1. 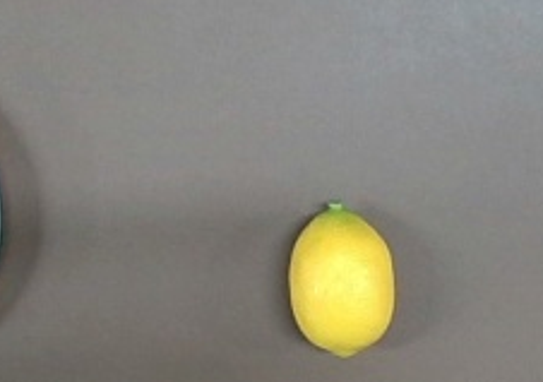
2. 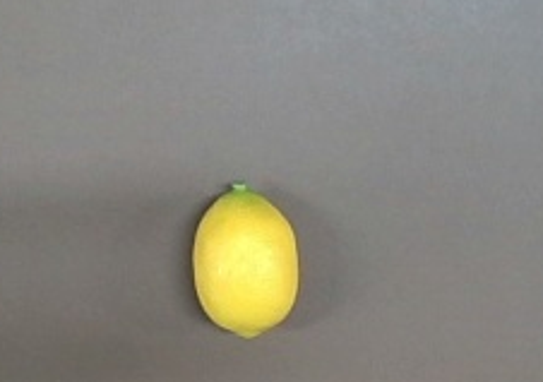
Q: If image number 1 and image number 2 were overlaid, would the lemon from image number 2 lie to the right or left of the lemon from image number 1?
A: left
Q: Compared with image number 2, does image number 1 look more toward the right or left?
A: left
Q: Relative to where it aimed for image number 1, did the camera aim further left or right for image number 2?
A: right
